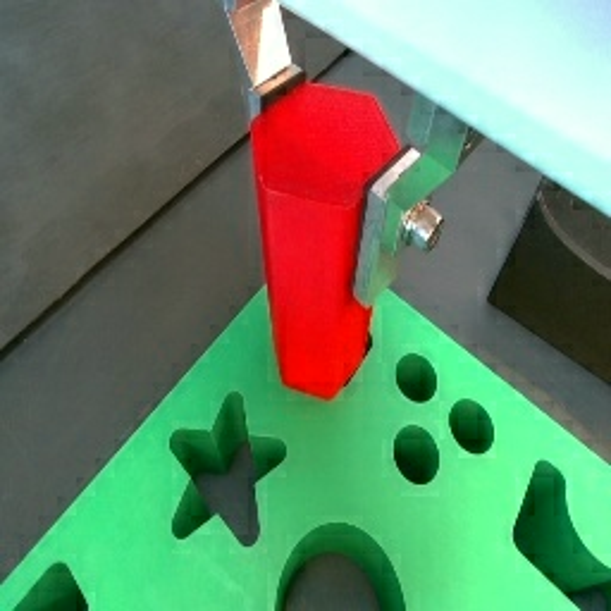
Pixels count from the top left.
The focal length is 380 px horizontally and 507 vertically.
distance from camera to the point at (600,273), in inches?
8.7
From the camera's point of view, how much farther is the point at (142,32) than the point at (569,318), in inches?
2.4
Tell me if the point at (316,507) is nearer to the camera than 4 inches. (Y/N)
N
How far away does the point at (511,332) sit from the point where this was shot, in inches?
10.7
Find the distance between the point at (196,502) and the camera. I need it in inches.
7.3
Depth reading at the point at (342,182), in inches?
4.5
